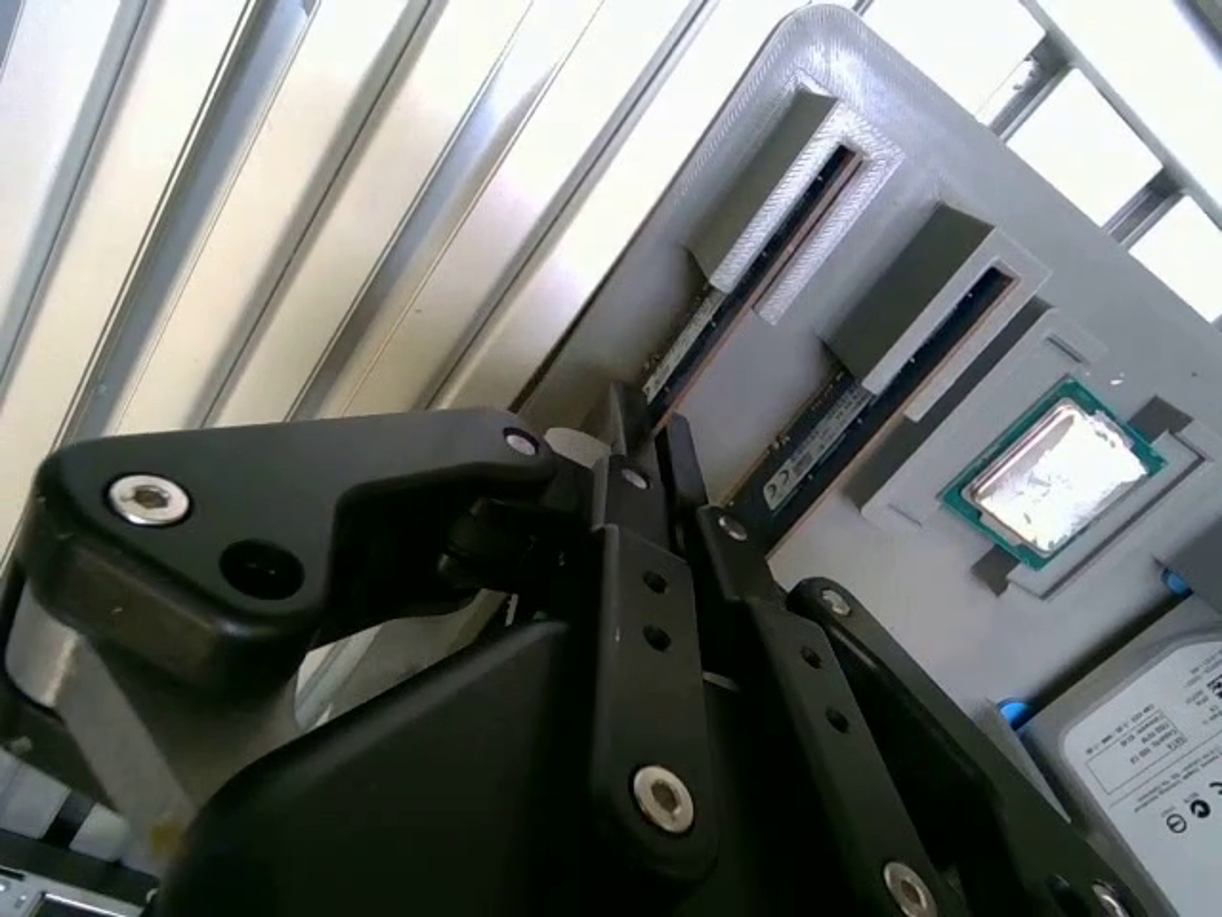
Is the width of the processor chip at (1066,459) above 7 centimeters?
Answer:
No
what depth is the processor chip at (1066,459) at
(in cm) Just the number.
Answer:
16.2
